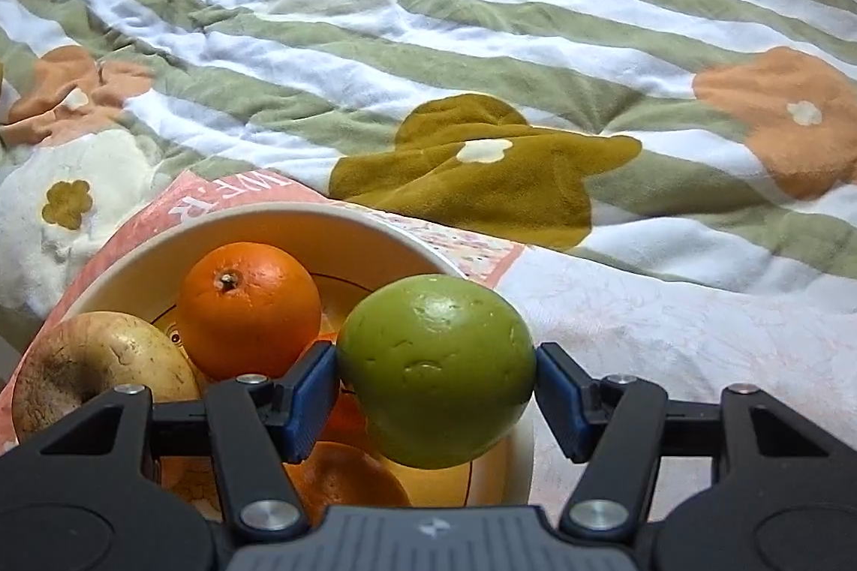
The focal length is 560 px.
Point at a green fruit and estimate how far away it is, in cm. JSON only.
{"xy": [437, 371], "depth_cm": 11.8}
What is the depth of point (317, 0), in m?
0.777
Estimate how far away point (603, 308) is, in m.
0.235
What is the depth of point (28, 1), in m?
0.744
